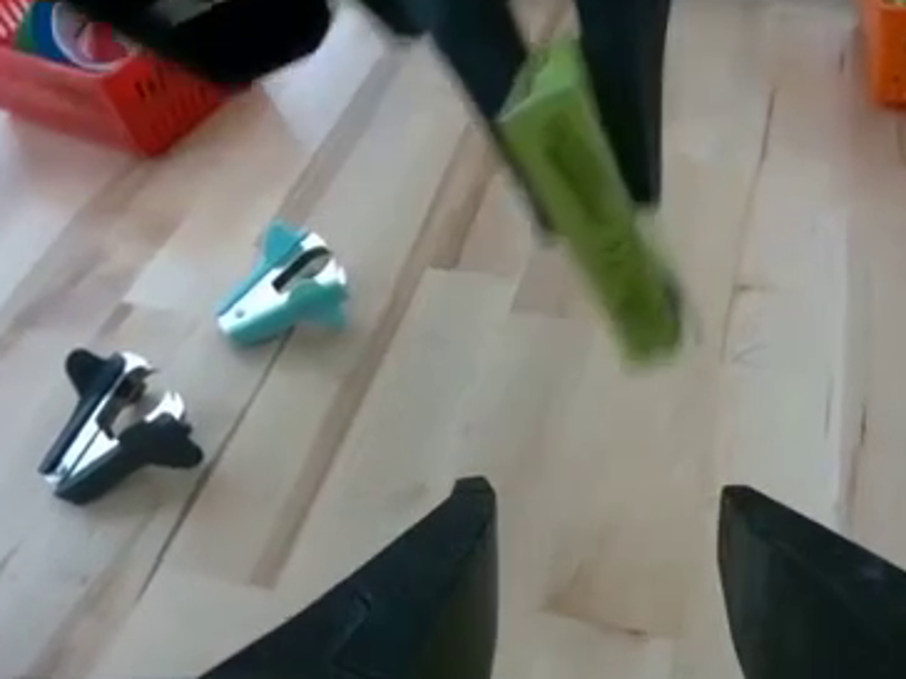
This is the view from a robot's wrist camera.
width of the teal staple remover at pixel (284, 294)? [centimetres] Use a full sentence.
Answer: From the image, the width of the teal staple remover at pixel (284, 294) is estimated at 4.3 centimetres.
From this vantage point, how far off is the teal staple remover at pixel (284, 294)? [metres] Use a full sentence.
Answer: The camera sees the teal staple remover at pixel (284, 294) at a depth of 0.327 metres.
